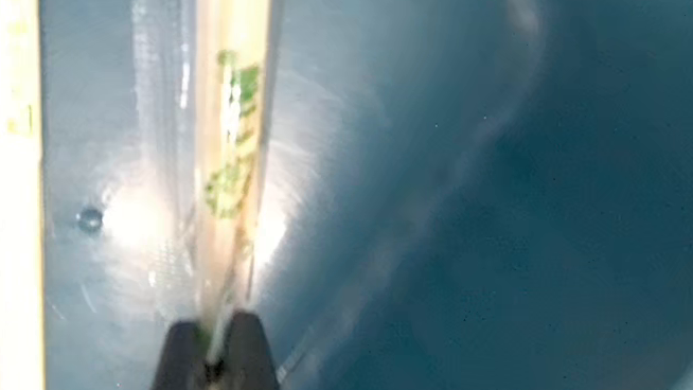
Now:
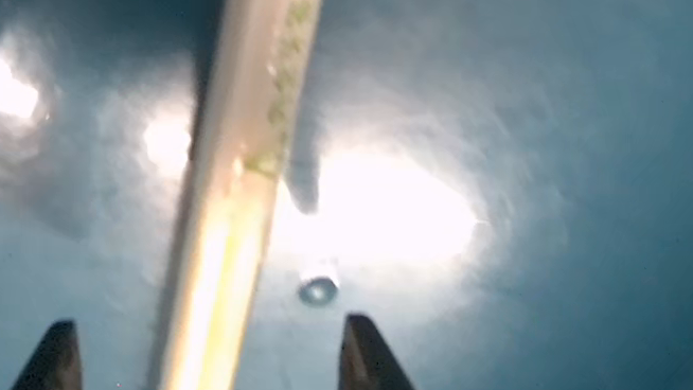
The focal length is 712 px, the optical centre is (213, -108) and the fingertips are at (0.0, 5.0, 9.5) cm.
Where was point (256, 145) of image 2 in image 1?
[13, 111]
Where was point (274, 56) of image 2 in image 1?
[9, 56]
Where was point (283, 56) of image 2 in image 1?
[15, 56]
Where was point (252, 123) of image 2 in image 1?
[8, 96]
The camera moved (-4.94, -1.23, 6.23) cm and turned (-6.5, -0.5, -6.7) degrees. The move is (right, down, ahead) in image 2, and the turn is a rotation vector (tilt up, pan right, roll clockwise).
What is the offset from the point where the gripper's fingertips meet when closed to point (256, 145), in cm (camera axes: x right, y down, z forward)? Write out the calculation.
Match in image 1: (13, 111)
Lens distortion: small
With the camera's turn undone = (13, 111) rotated by (6.5, 0.5, 6.7) degrees = (6, 1)
Disparity in x = 6 − 256 = -250 px
Pixels from centre = 6 − 213 = -207 px
Depth = (focal length × move right − pixels from centre × move ahead) / disparity = (712 × (-4.94) − (-207) × 6.23) / (-250) = (-3517.28 − (-1289.61)) / (-250) = -2227.67 / (-250) = 8.9 cm
Right of the camera ≈ 0.5 cm
Down from the camera ≈ 3.0 cm
Offset = (right, down, depth) − fingertips = (0.5, 3.0, 8.9) − (0.0, 5.0, 9.5) = (0.5, -2.0, -0.6) cm
Is that point where the fingertips would close? no
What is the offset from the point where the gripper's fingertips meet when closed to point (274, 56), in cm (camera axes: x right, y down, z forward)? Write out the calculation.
Match in image 1: (9, 56)
Lens distortion: small
With the camera's turn undone = (9, 56) rotated by (6.5, 0.5, 6.7) degrees = (6, -51)
Disparity in x = 6 − 274 = -268 px
Pixels from centre = 6 − 213 = -207 px
Depth = (focal length × move right − pixels from centre × move ahead) / disparity = (712 × (-4.94) − (-207) × 6.23) / (-268) = (-3517.28 − (-1289.61)) / (-268) = -2227.67 / (-268) = 8.3 cm
Right of the camera = (x − centre x) × depth / focal length = (274 − 213) × 8.3 / 712 = 0.7 cm
Down from the camera = (y − centre y) × depth / focal length = (56 − (-108)) × 8.3 / 712 = 1.9 cm
Offset = (right, down, depth) − fingertips = (0.7, 1.9, 8.3) − (0.0, 5.0, 9.5) = (0.7, -3.1, -1.2) cm
Is that point where the fingertips would close? no
